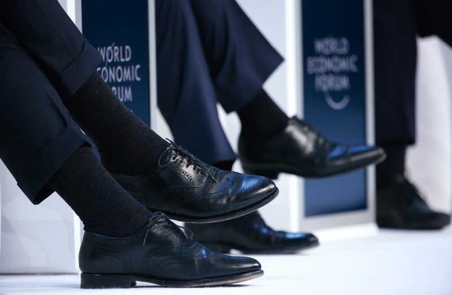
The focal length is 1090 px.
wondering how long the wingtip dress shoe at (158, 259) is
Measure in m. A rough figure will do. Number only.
0.3
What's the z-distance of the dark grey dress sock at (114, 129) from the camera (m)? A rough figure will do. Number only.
1.8
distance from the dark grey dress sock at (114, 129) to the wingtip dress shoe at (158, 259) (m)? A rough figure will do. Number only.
0.2
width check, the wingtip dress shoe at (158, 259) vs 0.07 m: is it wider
Yes.
